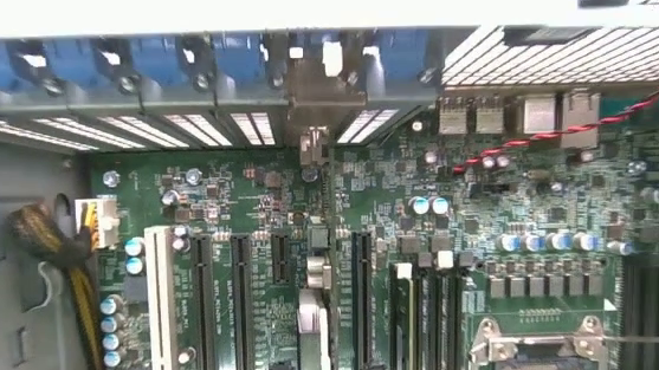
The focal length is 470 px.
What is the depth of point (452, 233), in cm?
24.1
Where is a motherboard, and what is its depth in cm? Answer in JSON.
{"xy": [470, 279], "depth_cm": 24.3}
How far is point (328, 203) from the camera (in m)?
0.24
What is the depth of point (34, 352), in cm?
19.4
